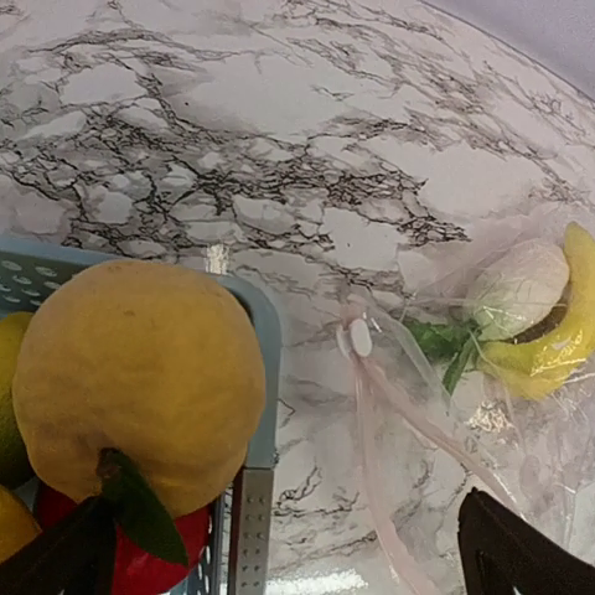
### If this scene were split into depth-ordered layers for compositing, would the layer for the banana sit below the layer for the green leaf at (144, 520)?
yes

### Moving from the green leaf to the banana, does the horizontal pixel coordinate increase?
yes

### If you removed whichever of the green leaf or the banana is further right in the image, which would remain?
the green leaf

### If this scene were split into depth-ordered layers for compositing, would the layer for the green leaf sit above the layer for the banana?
yes

